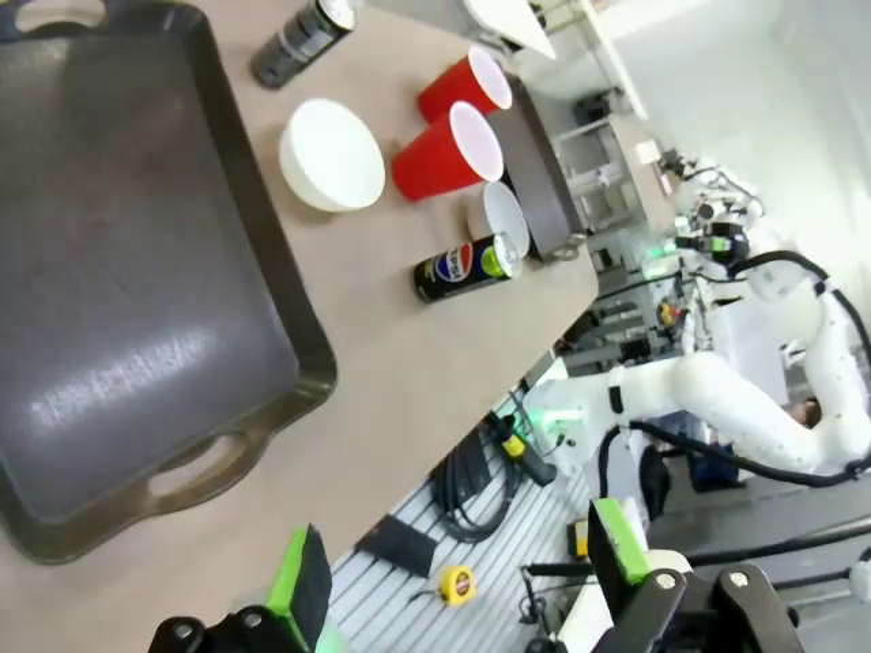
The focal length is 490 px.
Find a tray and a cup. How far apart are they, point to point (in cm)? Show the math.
Tray: pixel (161, 332), depth ≈ 31.0 cm
Cup: pixel (455, 155), depth ≈ 50.5 cm
Difference across the image ≈ 28.6 cm
Depth difference = 50.5 - 31.0 = 19.5 cm
Distance = √(difference across the image² + depth difference²) = √(28.6² + 19.5²) = 34.6 cm
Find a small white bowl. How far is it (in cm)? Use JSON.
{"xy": [331, 159], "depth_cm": 42.6}
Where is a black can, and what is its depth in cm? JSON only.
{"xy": [324, 21], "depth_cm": 36.5}
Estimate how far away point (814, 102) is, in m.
3.100
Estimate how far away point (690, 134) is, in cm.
396.3
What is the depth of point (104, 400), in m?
0.267
